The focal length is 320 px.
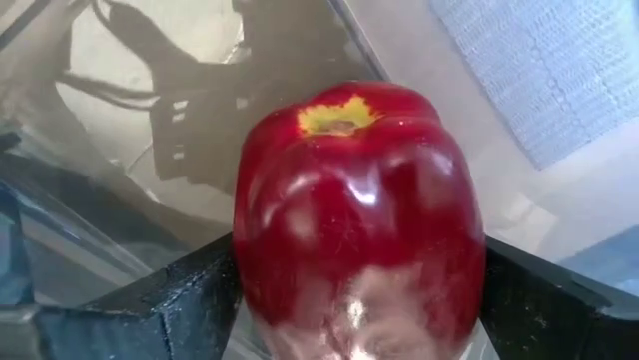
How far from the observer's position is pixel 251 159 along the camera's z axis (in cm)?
8.3

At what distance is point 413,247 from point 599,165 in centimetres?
12.1

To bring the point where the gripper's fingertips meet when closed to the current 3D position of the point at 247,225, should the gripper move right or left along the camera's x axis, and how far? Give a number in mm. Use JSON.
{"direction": "left", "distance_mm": 29}

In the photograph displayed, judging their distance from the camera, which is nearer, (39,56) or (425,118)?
(425,118)

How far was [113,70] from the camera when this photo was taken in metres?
0.11

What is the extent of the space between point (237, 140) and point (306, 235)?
0.07m

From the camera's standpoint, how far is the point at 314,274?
73mm

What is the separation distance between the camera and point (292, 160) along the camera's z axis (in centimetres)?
7.2

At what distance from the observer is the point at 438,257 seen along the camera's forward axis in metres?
0.07

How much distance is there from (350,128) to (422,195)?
2.4 cm

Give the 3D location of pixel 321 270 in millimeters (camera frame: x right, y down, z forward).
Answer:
(0, 20, 73)

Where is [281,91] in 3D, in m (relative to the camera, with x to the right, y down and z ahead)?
(-0.015, -0.034, 0.120)

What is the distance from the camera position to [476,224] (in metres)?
0.08

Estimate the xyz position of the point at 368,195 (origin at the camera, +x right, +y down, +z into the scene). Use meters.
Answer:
(0.010, 0.003, 0.070)

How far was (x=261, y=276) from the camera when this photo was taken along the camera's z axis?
0.08m

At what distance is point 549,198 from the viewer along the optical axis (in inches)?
5.83

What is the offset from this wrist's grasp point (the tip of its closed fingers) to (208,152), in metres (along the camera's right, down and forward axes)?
(-0.057, -0.032, 0.022)

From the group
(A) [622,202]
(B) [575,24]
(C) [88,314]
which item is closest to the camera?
(C) [88,314]

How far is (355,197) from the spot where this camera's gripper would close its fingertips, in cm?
4.3

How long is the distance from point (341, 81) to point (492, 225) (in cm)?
10.3

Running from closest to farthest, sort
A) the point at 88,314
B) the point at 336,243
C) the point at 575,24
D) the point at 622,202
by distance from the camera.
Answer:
the point at 88,314
the point at 336,243
the point at 575,24
the point at 622,202

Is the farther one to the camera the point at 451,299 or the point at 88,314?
the point at 451,299

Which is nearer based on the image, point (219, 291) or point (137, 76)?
point (219, 291)

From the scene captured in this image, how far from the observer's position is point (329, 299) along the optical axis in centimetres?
7.4

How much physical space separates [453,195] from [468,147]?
0.07m

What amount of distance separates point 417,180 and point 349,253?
0.072 feet

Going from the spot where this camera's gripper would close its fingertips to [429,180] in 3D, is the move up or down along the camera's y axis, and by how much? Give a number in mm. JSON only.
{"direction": "up", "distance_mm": 20}
